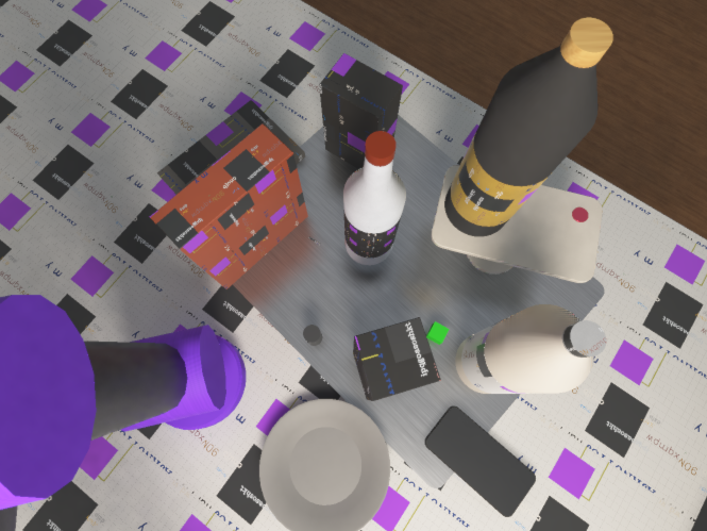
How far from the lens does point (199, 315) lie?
2.333ft

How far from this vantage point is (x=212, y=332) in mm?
589

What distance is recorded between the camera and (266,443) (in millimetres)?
643

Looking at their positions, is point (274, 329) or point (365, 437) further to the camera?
point (274, 329)

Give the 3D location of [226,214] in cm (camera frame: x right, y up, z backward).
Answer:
(-14.8, 6.0, -54.3)

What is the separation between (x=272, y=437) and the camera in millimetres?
647

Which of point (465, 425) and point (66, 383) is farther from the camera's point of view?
point (465, 425)

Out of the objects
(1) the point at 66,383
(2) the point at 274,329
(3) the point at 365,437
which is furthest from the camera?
(2) the point at 274,329

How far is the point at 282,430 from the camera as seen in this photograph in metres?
0.652

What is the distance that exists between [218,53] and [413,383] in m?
0.691

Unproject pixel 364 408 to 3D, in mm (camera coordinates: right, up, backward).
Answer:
(15, -205, -675)

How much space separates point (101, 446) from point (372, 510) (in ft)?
1.283

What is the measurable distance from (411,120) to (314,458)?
0.563 meters

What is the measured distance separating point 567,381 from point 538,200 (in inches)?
10.98

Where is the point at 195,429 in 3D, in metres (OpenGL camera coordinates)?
(-0.217, -0.224, -0.638)

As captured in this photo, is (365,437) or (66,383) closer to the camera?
(66,383)

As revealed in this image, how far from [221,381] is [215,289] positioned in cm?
18.1

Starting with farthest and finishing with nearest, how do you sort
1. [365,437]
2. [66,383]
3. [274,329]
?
[274,329] → [365,437] → [66,383]

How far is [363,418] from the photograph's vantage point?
654 millimetres

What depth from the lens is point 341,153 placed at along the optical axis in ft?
2.500

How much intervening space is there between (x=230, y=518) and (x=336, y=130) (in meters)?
0.572

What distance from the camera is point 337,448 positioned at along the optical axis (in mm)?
658

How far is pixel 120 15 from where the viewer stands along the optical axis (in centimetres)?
86.0
